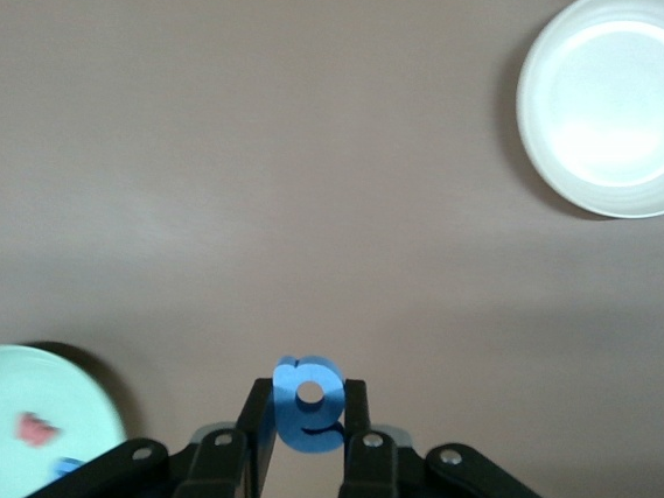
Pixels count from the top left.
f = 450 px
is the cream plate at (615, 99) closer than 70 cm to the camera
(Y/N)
Y
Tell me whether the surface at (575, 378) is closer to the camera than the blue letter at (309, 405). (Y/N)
N
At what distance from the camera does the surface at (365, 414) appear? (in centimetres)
Around 13.5 cm.
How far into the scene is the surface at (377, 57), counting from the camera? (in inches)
The surface at (377, 57) sits about 16.3 in away.
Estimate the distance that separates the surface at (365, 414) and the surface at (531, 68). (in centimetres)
I'd say 36.4 cm.
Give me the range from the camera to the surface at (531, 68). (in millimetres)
Roughly 387 mm from the viewpoint.
